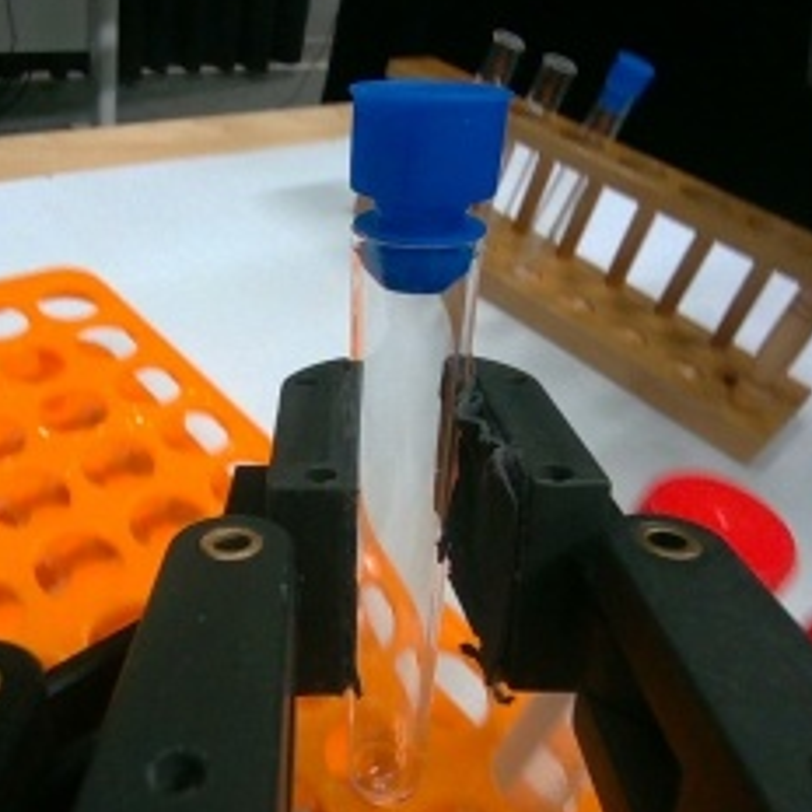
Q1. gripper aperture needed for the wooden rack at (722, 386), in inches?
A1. About 3.5 inches across.

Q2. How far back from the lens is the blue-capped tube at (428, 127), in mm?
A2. 66 millimeters, roughly.

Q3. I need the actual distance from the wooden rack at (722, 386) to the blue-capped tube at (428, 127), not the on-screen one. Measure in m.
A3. Straight line: 0.317 meters.

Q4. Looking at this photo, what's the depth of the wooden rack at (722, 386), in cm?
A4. It's 33.7 centimeters away.

